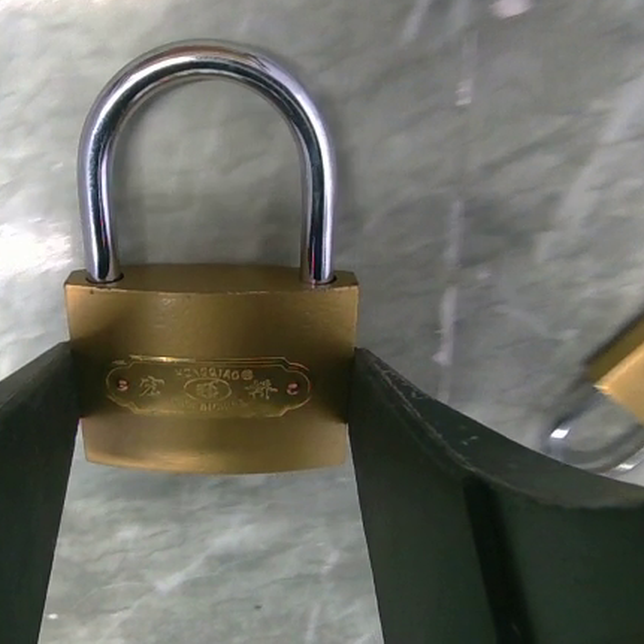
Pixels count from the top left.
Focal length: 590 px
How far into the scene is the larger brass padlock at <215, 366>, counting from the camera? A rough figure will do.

13 cm

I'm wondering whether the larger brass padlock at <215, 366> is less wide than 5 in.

Yes

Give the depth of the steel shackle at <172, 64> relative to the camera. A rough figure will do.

12 cm

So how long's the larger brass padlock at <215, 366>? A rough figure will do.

10 cm

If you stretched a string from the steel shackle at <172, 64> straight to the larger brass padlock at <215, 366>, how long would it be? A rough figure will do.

7 cm

